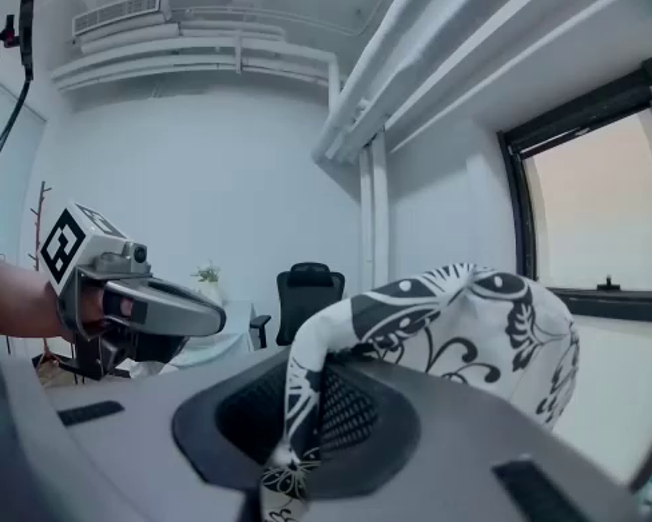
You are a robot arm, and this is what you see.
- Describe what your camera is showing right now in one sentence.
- A patterned black-and-white cloth is in front of the camera in a white room with overhead pipes, while a person's arm at the left holds a grey gripper device with a black-and-white marker on it.
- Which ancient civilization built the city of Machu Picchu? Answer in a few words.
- The Inca
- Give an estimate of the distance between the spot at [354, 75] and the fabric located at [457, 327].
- Approx. 1.218 m
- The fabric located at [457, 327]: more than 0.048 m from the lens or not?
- Yep
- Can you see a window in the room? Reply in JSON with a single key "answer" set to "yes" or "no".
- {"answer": "yes"}
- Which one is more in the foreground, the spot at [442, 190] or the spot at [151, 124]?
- The spot at [442, 190]
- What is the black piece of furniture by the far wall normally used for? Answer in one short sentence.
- It is an office chair, used for sitting on, usually at a desk.
